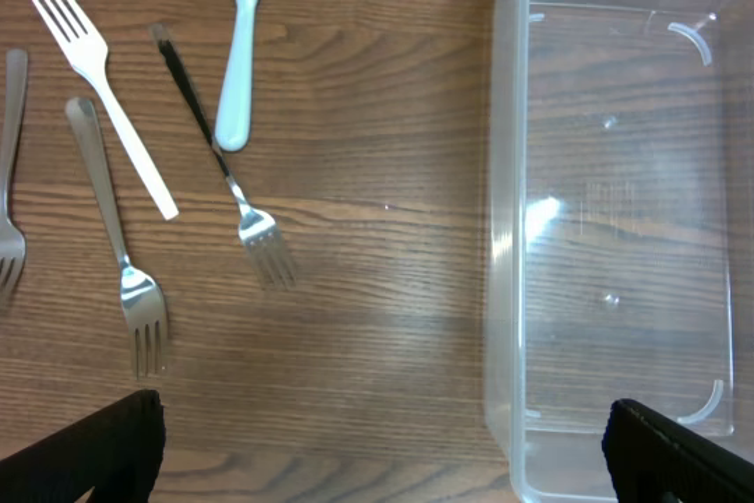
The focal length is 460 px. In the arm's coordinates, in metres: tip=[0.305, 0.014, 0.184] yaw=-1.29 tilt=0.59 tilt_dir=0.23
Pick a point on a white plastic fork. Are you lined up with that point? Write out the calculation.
White plastic fork: at (80, 39)
Going straight down, the gripper lands at: (374, 347)
Offset right in the image ≈ -0.201 m
Offset up in the image ≈ 0.202 m
Image right, in the arm's axes = (cos(yaw), sin(yaw)) = (cos(-1.29), sin(-1.29)) = (0.277, -0.961)
Image up, in the arm's axes = (-sin(yaw), cos(yaw)) = (0.961, 0.277)
Move = offset right × image right + offset up × image up = -0.201 × (0.277, -0.961) + 0.202 × (0.961, 0.277) = (0.138, 0.249) m
New position = tip + move = (0.305, 0.014) + (0.138, 0.249) = (0.443, 0.263) m
Distance to move = √(0.138² + 0.249²) = 0.285 m
Lined up (within 0.02 m)? 0.285 ≥ 0.02, so no
